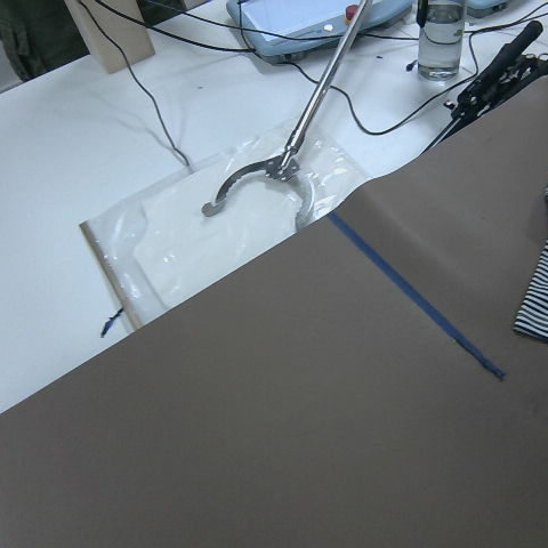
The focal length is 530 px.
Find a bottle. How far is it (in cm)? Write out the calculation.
Location: (442, 40)
Edges: (419, 40), (461, 40)
Span in pixels = 461 - 419 = 42 px
Physical span ≈ 6.6 cm
Depth = focal length × physical span / span in pixels = 530 × 6.6 / 42 = 83.3 cm
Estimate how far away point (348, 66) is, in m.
0.92
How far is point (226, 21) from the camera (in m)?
1.03
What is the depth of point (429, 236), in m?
0.56
